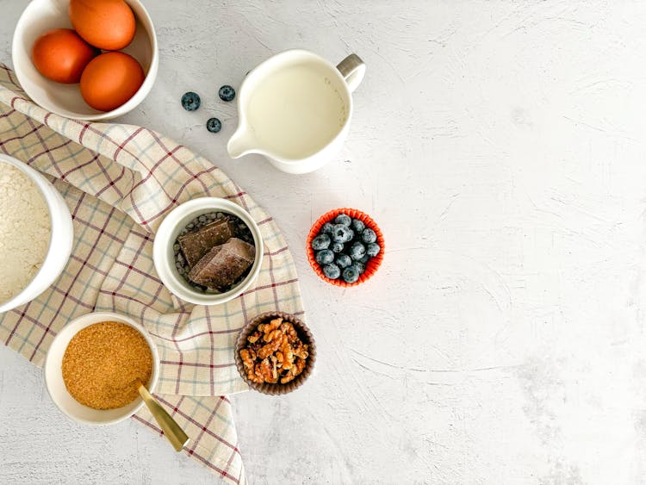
### How wide should I open the fingers to get around the brown cupcake liner near x=301, y=334? Measure in cm. No need to be exact. Use a full sentence.
The real-world width of the brown cupcake liner near x=301, y=334 is close to 7 cm.

### What's the actual width across the bowl of walnuts near x=275, y=353? Measure in cm. No need to be exact. Use a full sentence.
Side to side, the width of the bowl of walnuts near x=275, y=353 is about 7 cm.

### Could you tell me whether the bowl of chocolate near x=208, y=251 would fit into a gap 5 cm wide? True or false?
False.

### Estimate how far from the lens the white bowl near x=60, y=385 is. Measure in cm. No need to be exact. Use a full sentence.
In camera coordinates, the white bowl near x=60, y=385 has a depth of 63 cm.

### What gripper opening do I need for the white bowl near x=60, y=385? Measure in cm. No need to be exact. Use a full sentence.
A gripper closing on the white bowl near x=60, y=385 needs an opening of about 9 cm.

### width check, the bowl of brown sugar near x=101, y=368 vs 5 cm: is it wider
True or false?
True.

### What would you say the width of the white ceramic pitcher near x=295, y=109 is? Measure in cm. No need to be exact. Use a full sentence.
From the image, the width of the white ceramic pitcher near x=295, y=109 is estimated at 9 cm.

